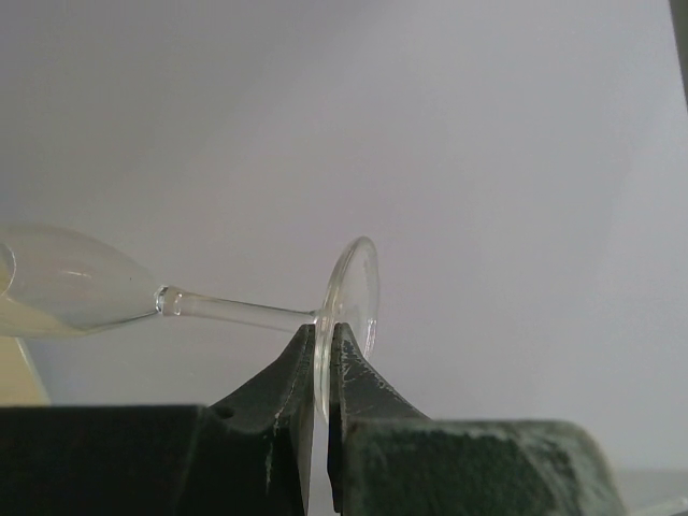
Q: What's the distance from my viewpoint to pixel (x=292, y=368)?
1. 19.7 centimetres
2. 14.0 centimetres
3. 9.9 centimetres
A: 3. 9.9 centimetres
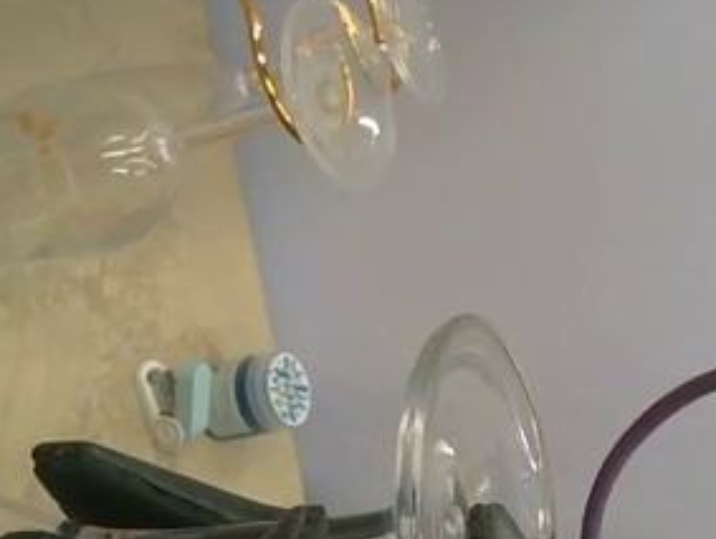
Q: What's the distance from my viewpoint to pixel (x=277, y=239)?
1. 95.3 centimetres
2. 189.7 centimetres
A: 1. 95.3 centimetres
